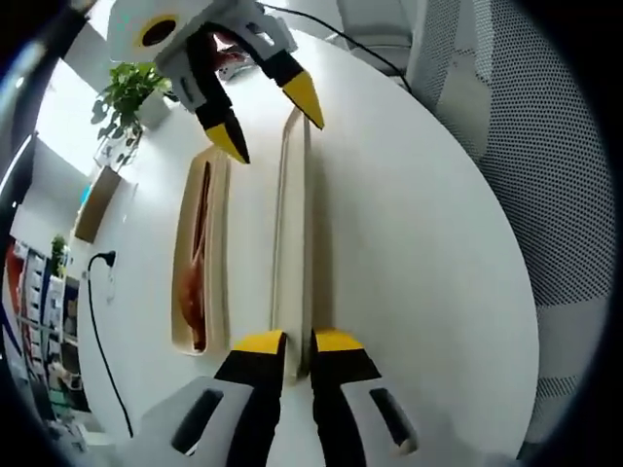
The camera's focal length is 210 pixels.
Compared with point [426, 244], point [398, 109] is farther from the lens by 0.05 m.
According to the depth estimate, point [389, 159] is 0.16 m from the camera.
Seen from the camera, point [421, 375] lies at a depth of 0.09 m.
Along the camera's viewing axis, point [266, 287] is 0.16 m out.
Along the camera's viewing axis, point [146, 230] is 0.27 m out.
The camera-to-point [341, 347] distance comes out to 0.08 m.
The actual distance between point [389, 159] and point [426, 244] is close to 0.08 m.
